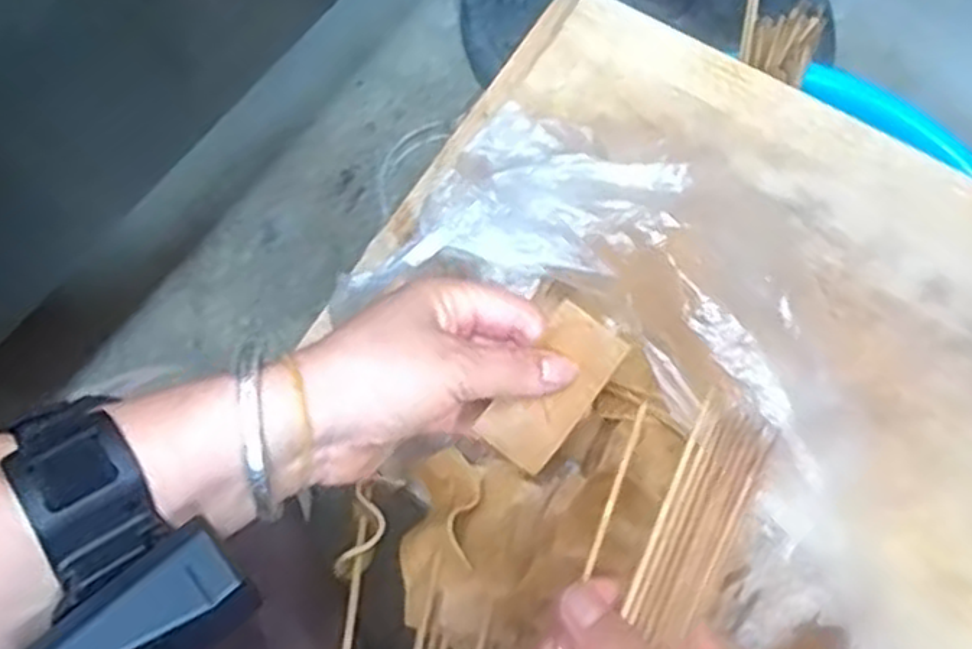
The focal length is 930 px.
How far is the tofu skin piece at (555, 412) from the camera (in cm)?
39.8
